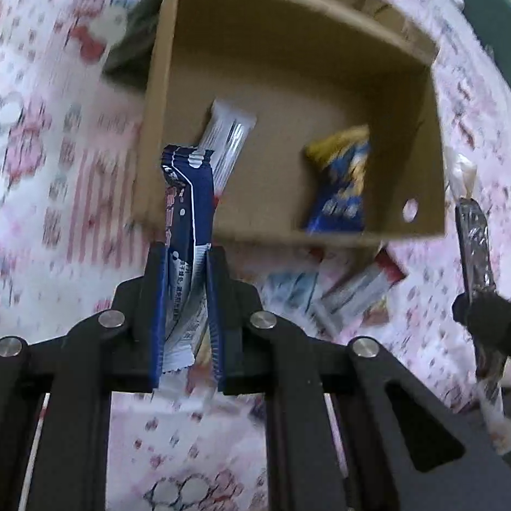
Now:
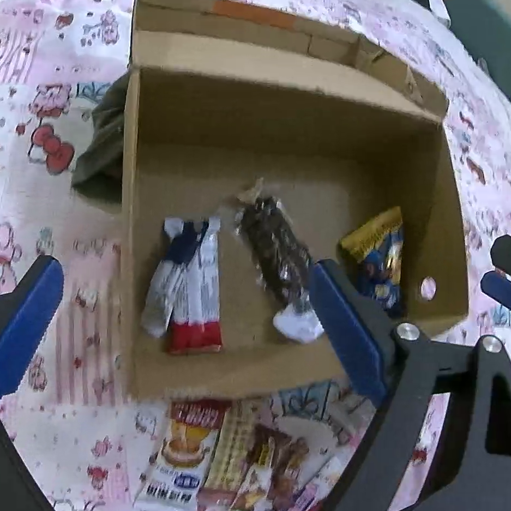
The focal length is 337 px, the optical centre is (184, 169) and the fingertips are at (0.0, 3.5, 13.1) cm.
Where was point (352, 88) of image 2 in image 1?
[353, 18]
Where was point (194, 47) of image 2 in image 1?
out of view
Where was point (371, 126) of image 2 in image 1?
[367, 57]
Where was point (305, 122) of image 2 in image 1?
[311, 45]
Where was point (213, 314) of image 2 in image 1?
[220, 187]
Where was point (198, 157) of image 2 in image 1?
[216, 61]
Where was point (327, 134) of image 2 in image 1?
[329, 56]
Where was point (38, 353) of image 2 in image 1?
[57, 209]
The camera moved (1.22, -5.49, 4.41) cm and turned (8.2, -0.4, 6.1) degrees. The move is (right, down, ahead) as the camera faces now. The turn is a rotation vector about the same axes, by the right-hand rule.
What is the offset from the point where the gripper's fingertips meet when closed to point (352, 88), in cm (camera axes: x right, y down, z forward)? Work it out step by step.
Match in image 1: (353, 18)
Lens distortion: too large to triangulate
Estimated depth ≈ 24.5 cm
Right of the camera ≈ 13.6 cm
Down from the camera ≈ -6.6 cm
From the fingertips = (right, down, depth) − fingertips = (13.6, -6.6, 24.5) − (0.0, 3.5, 13.1) = (13.6, -10.1, 11.4) cm
Is that point where the fingertips would close? no
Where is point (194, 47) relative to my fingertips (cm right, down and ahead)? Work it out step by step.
Match in image 1: out of view, so can't triangulate
Estimated depth ≈ 26.4 cm
Right of the camera ≈ 0.8 cm
Down from the camera ≈ -10.1 cm
From the fingertips = (right, down, depth) − fingertips = (0.8, -10.1, 26.4) − (0.0, 3.5, 13.1) = (0.8, -13.6, 13.3) cm
Is that point where the fingertips would close? no
